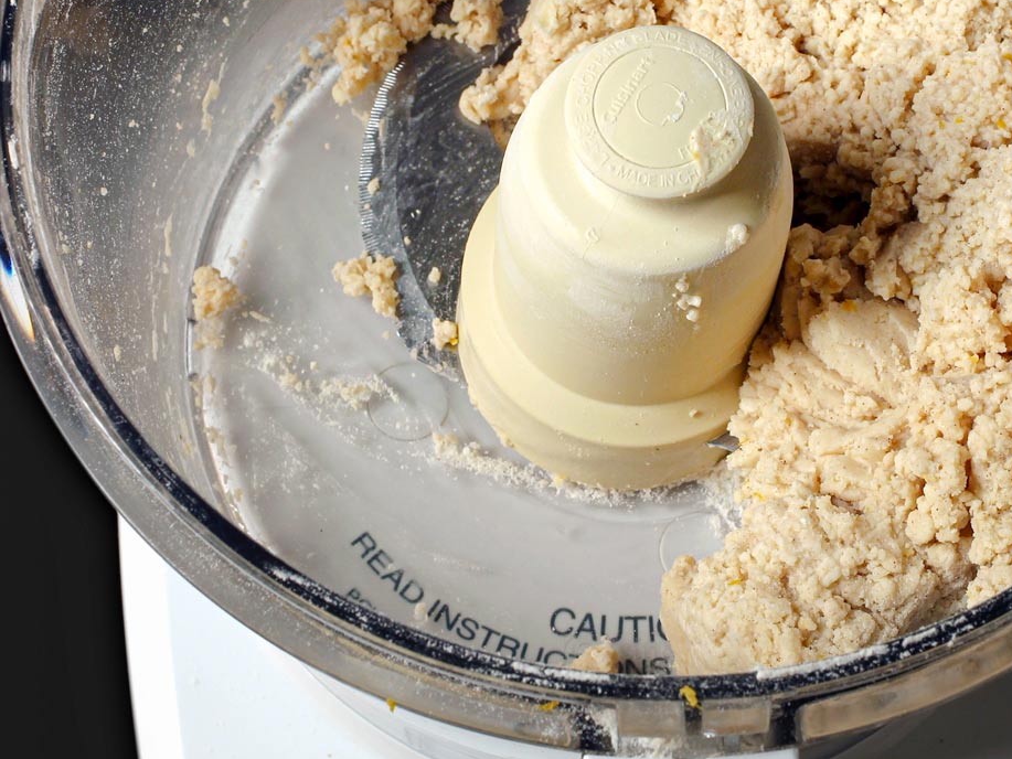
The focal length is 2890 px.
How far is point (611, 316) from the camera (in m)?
0.537
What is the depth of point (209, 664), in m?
0.578
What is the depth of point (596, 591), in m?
0.579
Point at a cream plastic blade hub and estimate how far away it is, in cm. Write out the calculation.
Pixel: (628, 260)
Edge pixels: (573, 479), (680, 30)
Size in pixels = sqrt((680 - 573)^2 + (479 - 30)^2) = 462 px
Real size ≈ 8.5 cm
Distance from the camera = focal length * real size / size in pixels = 2890 * 8.5 / 462 = 53.2 cm
